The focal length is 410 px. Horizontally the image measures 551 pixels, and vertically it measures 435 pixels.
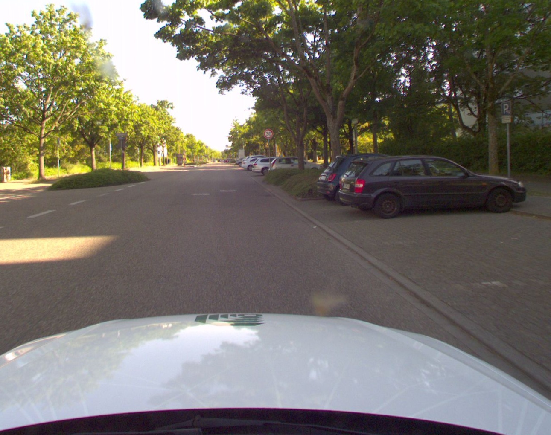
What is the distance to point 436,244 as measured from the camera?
7.11m

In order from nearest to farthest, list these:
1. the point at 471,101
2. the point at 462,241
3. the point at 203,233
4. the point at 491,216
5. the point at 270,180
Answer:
the point at 462,241 < the point at 203,233 < the point at 491,216 < the point at 270,180 < the point at 471,101

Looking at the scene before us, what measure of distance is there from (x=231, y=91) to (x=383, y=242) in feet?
63.0

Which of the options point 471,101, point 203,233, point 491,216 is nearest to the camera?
point 203,233

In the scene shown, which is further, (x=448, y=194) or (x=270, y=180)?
(x=270, y=180)

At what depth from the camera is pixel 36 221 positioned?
393 inches

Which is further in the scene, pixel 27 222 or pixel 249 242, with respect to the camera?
pixel 27 222

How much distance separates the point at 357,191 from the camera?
33.0ft

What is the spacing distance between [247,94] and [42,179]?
1480 centimetres

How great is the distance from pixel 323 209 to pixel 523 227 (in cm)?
483

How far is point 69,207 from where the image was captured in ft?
42.9

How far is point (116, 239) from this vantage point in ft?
24.9

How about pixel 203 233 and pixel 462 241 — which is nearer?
pixel 462 241

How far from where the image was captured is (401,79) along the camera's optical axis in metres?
31.4

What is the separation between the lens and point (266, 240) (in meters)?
7.79

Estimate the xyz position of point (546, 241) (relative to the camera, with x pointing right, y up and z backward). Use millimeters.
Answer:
(4130, -301, -7140)

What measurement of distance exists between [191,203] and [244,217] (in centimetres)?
372

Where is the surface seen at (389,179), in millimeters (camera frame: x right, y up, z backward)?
(2444, 860, -9417)

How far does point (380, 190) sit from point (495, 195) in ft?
8.62

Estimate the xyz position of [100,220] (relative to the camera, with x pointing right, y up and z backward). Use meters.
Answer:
(-4.39, -0.09, -9.98)

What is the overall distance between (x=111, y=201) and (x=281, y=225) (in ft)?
26.3

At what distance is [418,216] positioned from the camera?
10.1 metres

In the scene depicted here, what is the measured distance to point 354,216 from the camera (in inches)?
409
